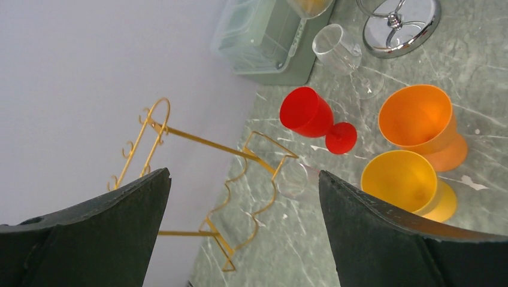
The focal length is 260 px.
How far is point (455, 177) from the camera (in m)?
0.409
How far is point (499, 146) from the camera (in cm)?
38.3
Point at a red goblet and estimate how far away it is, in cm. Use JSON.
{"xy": [299, 101], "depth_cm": 49.7}
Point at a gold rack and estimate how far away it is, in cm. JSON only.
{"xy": [228, 250], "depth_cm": 69.2}
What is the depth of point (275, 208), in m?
0.647
